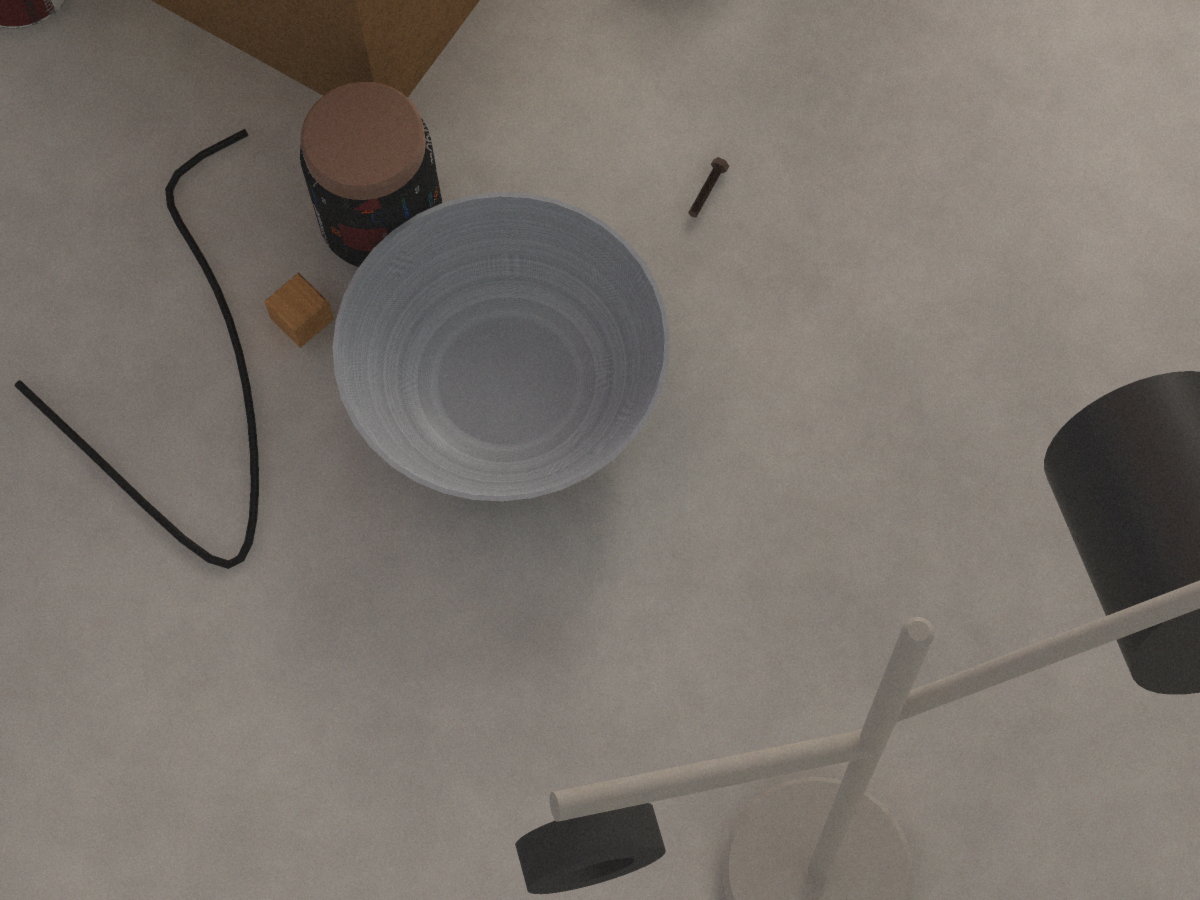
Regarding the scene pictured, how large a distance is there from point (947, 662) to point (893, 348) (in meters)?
0.191

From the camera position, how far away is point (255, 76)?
1.360 m

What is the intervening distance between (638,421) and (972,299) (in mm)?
227

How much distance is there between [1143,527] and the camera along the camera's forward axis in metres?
0.839

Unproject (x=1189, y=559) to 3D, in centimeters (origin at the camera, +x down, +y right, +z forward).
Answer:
(4.1, 22.0, 82.3)

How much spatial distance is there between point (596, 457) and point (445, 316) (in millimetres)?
136

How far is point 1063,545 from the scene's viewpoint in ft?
4.076

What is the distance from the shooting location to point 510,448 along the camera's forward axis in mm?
1264

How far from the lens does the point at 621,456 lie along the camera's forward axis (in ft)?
4.154

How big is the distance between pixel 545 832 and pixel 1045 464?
9.90 inches

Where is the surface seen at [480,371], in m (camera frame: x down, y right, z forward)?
(-0.046, -0.070, 1.282)

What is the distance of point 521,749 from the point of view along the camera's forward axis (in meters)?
1.206

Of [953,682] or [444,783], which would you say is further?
[444,783]

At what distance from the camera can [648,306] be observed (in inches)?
49.10

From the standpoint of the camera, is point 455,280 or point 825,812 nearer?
point 825,812

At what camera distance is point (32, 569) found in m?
1.248

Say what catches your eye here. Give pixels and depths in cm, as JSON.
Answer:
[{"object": "block", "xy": [299, 310], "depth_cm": 127.3}]
